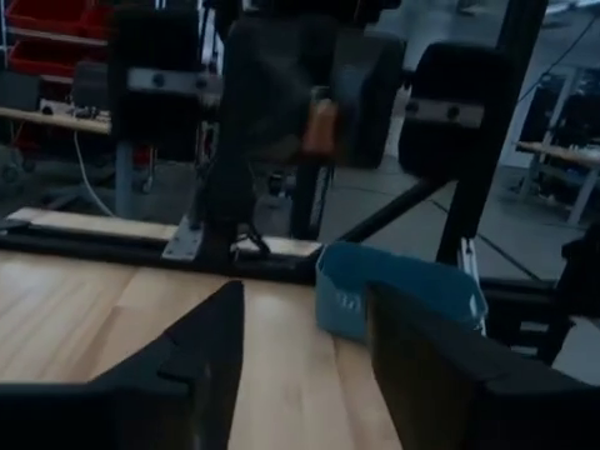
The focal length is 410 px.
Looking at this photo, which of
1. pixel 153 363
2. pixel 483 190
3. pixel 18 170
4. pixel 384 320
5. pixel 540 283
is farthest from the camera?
pixel 18 170

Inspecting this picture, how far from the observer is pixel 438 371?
0.229 feet

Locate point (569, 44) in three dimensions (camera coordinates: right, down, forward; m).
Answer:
(2.866, -1.933, 4.582)

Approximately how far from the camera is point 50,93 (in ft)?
8.640

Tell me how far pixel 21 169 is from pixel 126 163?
116.6cm

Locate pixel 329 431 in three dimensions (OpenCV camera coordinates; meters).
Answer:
(0.026, 0.189, 0.371)

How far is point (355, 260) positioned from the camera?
1.929 ft

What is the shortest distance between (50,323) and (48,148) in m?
2.901

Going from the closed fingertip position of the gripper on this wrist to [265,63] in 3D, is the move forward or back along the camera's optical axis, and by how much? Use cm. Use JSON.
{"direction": "forward", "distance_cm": 5.6}

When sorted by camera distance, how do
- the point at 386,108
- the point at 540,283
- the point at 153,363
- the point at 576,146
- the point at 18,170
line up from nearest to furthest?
the point at 153,363, the point at 386,108, the point at 540,283, the point at 18,170, the point at 576,146

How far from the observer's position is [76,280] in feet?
1.751

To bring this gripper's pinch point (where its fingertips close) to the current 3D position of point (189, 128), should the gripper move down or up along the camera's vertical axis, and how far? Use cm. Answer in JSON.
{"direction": "up", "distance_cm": 6.8}

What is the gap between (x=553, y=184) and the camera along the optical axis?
479.0 centimetres

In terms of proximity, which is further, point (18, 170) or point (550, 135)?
point (550, 135)

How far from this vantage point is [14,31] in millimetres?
2949

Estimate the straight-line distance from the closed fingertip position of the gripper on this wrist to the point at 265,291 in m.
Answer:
0.494

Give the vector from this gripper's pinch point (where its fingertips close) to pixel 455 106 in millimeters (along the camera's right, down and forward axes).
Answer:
(73, -76, 89)

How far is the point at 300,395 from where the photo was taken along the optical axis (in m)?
0.407

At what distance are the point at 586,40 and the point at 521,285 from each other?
202.09 inches

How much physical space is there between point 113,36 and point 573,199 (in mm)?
5510

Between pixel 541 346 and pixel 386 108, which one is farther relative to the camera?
pixel 541 346

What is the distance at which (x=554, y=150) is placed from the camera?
4529 mm

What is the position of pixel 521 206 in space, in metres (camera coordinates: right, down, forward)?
(2.468, -0.202, 4.745)

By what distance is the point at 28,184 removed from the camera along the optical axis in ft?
10.234

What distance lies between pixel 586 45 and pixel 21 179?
5.769 metres

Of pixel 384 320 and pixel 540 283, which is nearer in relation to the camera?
pixel 384 320

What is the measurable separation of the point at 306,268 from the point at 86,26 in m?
3.296
